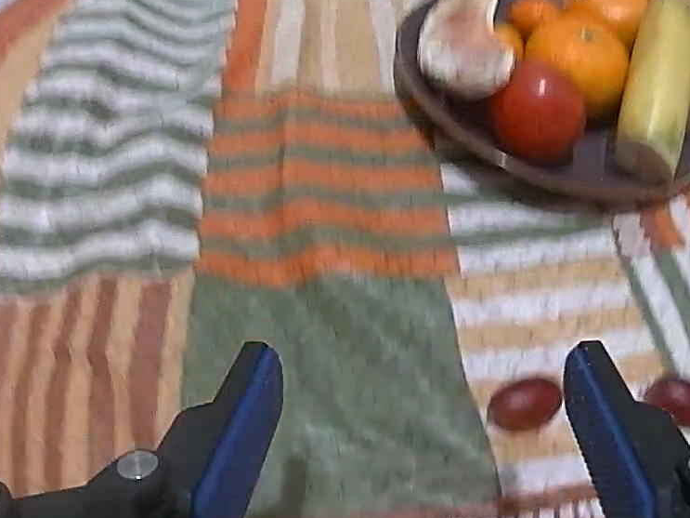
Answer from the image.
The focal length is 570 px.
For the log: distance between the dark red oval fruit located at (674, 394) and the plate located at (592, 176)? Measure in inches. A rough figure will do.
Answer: approx. 5 inches
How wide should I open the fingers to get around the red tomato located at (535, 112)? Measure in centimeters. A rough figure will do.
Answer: approx. 4 centimeters
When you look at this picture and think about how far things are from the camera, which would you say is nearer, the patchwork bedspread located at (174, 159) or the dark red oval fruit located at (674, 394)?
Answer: the dark red oval fruit
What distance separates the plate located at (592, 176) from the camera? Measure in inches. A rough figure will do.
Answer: approx. 11 inches
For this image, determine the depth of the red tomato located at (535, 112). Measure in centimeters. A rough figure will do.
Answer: approx. 26 centimeters
